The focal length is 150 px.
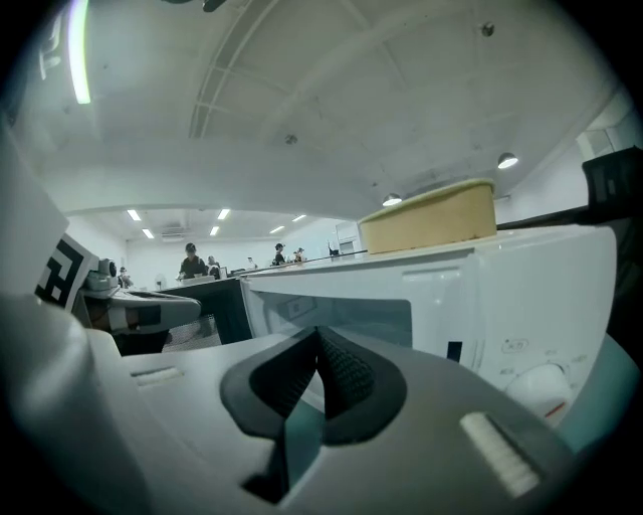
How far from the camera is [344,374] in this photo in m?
0.074

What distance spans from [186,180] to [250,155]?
1.253m

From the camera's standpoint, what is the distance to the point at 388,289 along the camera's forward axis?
11.2cm

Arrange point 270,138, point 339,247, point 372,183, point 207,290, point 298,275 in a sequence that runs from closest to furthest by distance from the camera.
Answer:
1. point 298,275
2. point 207,290
3. point 270,138
4. point 372,183
5. point 339,247

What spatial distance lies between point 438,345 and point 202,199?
303.0 centimetres

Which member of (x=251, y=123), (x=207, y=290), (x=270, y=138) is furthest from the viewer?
(x=270, y=138)

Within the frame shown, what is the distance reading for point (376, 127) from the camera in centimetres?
247.0

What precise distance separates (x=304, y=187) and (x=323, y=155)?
88.4 cm

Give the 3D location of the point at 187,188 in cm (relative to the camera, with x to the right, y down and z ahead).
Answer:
(-212.6, -107.5, 191.3)

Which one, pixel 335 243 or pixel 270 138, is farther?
pixel 335 243

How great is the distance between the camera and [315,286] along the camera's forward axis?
165 millimetres

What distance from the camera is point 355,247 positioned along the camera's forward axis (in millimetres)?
5544

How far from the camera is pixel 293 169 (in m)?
3.039

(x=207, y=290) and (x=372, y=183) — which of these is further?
(x=372, y=183)

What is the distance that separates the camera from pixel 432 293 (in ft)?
0.297

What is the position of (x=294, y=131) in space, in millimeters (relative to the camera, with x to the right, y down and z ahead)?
(-437, -2379, 2447)

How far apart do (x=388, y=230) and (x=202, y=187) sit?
9.795 ft

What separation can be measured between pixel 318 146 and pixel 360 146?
955 mm

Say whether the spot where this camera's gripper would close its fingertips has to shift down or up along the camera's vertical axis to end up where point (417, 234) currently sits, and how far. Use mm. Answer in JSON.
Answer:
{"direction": "up", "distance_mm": 73}

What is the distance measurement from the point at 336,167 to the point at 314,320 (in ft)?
13.455

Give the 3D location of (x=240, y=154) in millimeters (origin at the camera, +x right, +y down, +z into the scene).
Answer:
(-1435, -1866, 2357)

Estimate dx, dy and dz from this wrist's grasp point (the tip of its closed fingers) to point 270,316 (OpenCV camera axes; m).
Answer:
(-0.104, 0.094, 0.230)

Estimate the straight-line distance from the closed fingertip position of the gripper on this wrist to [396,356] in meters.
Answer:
0.064

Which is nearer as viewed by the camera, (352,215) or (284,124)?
(284,124)

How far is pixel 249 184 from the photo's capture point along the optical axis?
8.513ft

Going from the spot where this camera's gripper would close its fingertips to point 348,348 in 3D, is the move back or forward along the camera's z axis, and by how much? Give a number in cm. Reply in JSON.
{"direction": "back", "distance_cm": 3.1}

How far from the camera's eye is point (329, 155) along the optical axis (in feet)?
10.469
